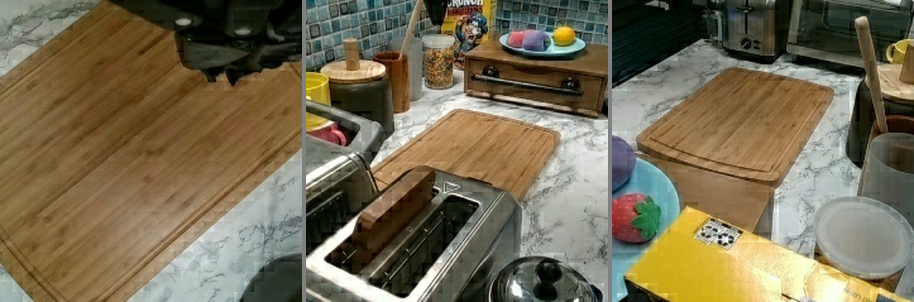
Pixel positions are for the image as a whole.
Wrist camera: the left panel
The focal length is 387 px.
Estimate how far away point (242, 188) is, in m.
0.449
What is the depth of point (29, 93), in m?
0.468
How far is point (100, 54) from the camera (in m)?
0.474
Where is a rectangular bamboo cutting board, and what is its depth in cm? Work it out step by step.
Location: (133, 164)
Opposite edges: (49, 42), (207, 227)
Apparent span = √((207 − 49)² + (227 − 42)²) = 243 px
True span ≈ 29.2 cm
Depth = focal length × true span ÷ apparent span = 387 × 29.2 ÷ 243 = 46.5 cm
